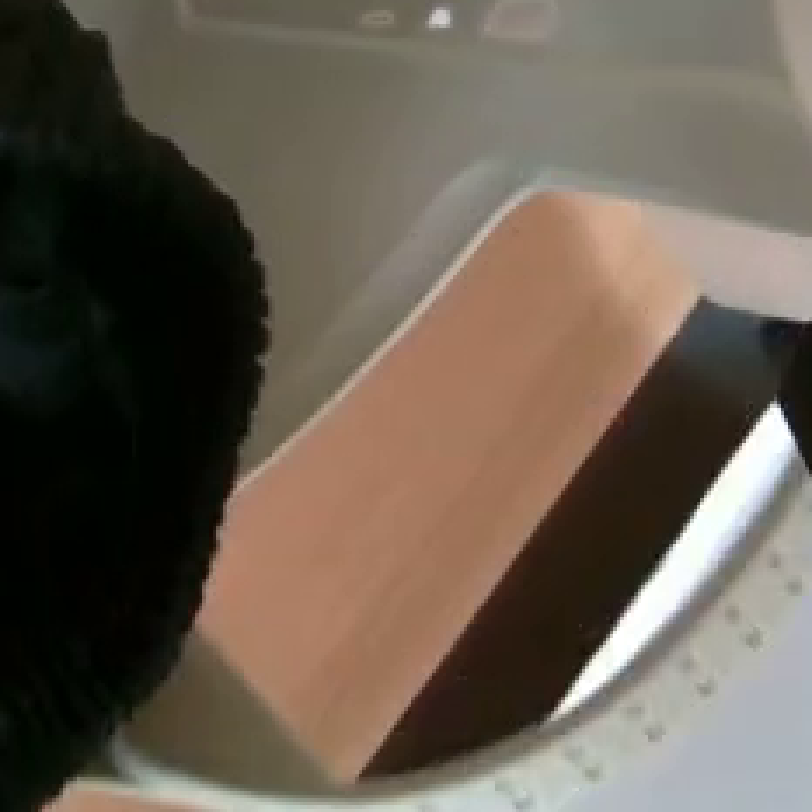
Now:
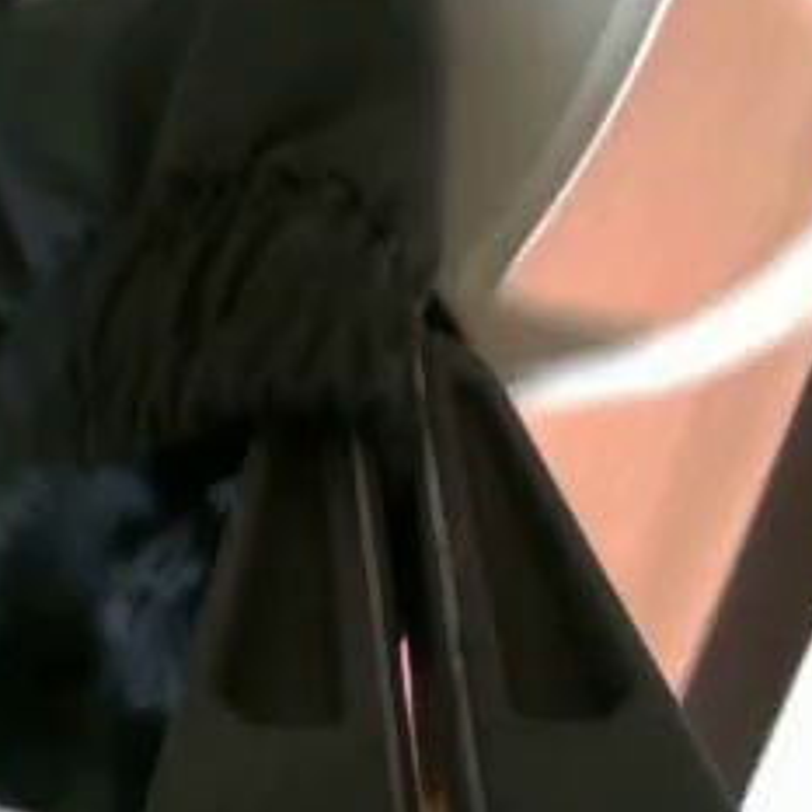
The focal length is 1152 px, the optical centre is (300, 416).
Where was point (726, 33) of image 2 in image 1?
[507, 227]
